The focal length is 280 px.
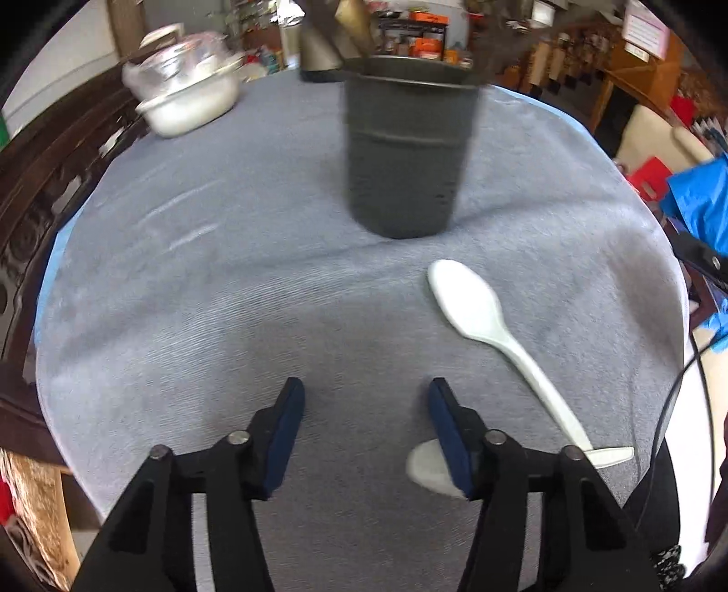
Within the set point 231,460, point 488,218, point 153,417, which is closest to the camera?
point 231,460

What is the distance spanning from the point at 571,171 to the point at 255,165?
0.351m

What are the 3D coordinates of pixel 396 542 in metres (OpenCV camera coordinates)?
(0.015, 0.101, 0.093)

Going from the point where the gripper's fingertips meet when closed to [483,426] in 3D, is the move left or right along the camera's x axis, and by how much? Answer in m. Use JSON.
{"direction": "right", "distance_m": 0.041}

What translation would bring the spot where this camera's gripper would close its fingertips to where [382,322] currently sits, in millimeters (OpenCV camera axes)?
(10, -30, 12)

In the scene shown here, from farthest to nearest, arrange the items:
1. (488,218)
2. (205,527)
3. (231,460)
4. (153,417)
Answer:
1. (488,218)
2. (153,417)
3. (205,527)
4. (231,460)

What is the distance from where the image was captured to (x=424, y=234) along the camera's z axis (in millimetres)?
162

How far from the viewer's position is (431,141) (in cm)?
10.5

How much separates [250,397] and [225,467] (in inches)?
2.57

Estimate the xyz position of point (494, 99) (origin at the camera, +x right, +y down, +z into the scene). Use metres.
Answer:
(0.229, -0.372, 0.340)

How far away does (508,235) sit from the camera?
0.563ft

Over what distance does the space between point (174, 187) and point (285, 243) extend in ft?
0.566

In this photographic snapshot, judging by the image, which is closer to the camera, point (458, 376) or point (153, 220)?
point (458, 376)

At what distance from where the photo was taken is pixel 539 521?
0.290 feet

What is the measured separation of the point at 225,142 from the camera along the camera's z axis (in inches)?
10.15

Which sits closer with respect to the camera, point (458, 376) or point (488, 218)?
point (458, 376)

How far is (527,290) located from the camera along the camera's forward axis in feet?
0.496

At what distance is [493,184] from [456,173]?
0.342 feet

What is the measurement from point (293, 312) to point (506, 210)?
0.172 meters

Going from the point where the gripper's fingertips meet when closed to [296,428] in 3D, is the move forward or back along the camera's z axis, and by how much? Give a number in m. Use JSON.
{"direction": "back", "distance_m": 0.029}

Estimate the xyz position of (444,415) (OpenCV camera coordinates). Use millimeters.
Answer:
(30, 38, 95)

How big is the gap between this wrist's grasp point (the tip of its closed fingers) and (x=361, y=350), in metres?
0.017

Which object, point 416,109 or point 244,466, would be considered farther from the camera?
point 416,109

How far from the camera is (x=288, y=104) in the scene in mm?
308

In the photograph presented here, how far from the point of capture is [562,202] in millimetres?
197

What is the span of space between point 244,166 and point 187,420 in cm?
22.3

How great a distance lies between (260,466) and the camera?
0.217 feet
